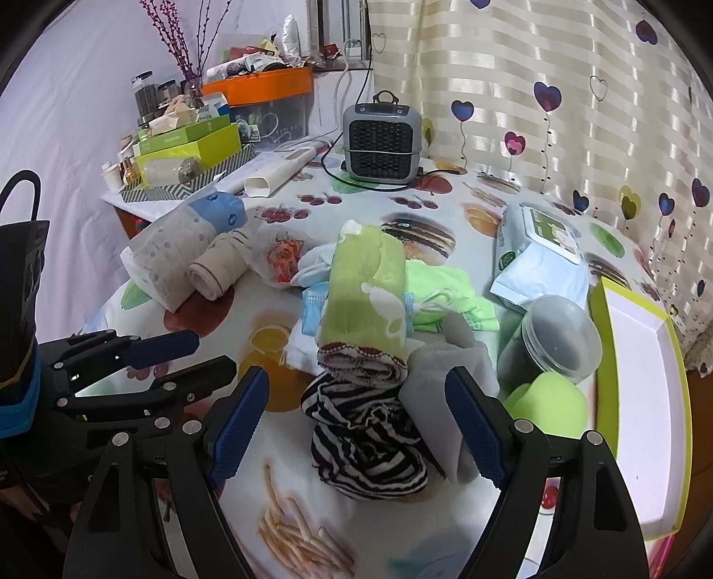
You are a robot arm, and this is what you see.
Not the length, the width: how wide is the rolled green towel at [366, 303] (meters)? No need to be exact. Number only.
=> 0.05
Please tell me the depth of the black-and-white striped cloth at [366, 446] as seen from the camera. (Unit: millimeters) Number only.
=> 140
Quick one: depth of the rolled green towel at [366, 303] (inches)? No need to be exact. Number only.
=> 6
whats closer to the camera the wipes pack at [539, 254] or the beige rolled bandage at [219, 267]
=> wipes pack
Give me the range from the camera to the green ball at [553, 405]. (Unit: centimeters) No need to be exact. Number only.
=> 11
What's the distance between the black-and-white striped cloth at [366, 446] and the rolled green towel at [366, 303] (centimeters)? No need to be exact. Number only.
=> 8
